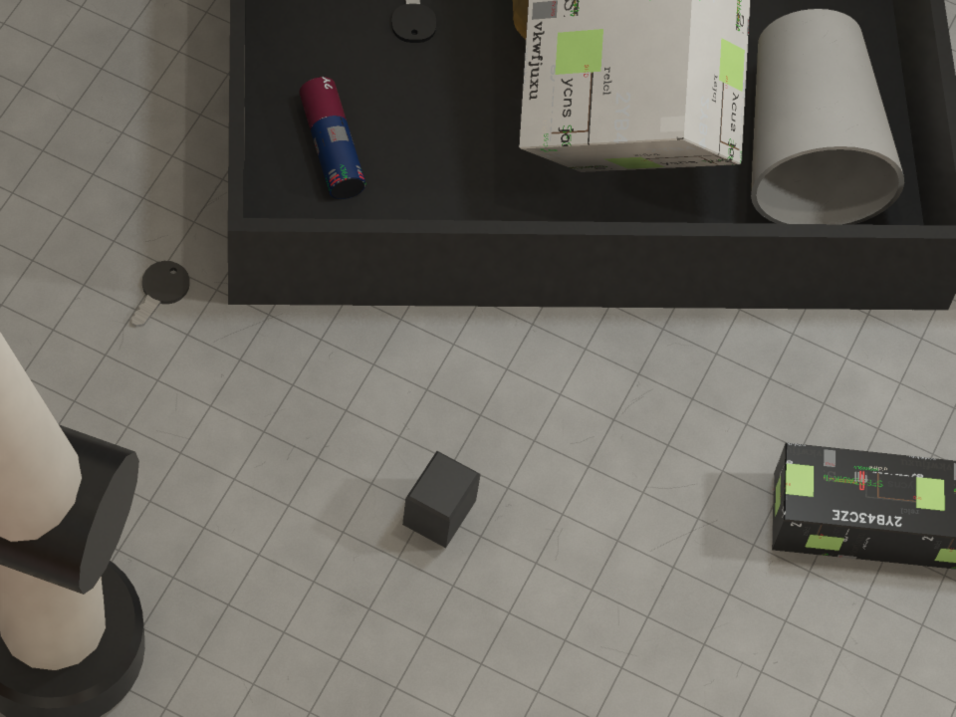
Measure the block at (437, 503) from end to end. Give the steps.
Real size ≈ 4.3 cm
Opposite edges: (419, 532), (462, 464)
Size in pixels = √((462 − 419)² + (532 − 464)²) = 80 px
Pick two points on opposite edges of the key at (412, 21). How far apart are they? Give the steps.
Real size ≈ 2.5 cm
Opposite edges: (391, 21), (435, 21)
Size in pixels = 435 − 391 = 44 px
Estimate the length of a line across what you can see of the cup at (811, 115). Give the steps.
Real size ≈ 7.2 cm
Opposite edges: (755, 115), (886, 117)
Size in pixels = √((886 − 755)² + (117 − 115)²) = 131 px
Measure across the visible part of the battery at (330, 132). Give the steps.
Real size ≈ 7.3 cm
Opposite edges: (314, 79), (350, 197)
Size in pixels = √((350 − 314)² + (197 − 79)²) = 123 px
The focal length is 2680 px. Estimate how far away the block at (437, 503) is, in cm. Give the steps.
Distance from the camera = focal length × real size / size in pixels = 2680 × 4.3 / 80 = 144.1 cm
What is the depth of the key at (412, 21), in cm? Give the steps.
Distance from the camera = focal length × real size / size in pixels = 2680 × 2.5 / 44 = 152.3 cm
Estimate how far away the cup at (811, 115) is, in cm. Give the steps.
Distance from the camera = focal length × real size / size in pixels = 2680 × 7.2 / 131 = 147.3 cm
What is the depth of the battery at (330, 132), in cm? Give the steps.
Distance from the camera = focal length × real size / size in pixels = 2680 × 7.3 / 123 = 159.1 cm
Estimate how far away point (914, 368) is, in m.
1.474
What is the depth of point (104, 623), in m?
1.317
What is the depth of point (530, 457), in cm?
142.9
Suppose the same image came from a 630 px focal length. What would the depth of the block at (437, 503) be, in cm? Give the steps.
Distance from the camera = focal length × real size / size in pixels = 630 × 4.3 / 80 = 33.9 cm
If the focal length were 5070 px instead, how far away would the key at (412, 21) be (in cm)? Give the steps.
Distance from the camera = focal length × real size / size in pixels = 5070 × 2.5 / 44 = 288.1 cm
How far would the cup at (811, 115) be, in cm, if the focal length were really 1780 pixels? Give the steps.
Distance from the camera = focal length × real size / size in pixels = 1780 × 7.2 / 131 = 97.8 cm
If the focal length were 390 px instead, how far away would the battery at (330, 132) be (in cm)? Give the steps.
Distance from the camera = focal length × real size / size in pixels = 390 × 7.3 / 123 = 23.1 cm
